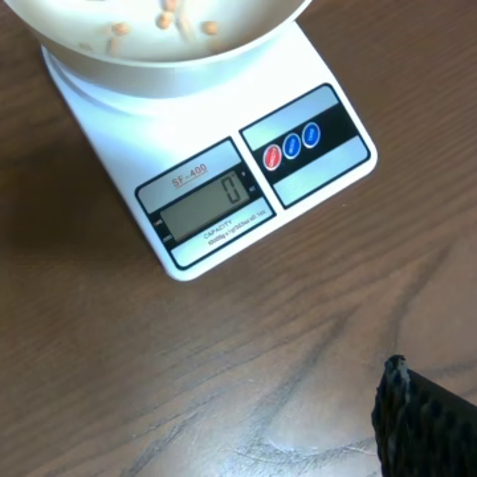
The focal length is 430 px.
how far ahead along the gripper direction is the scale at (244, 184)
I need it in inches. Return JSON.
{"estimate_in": 6.8}
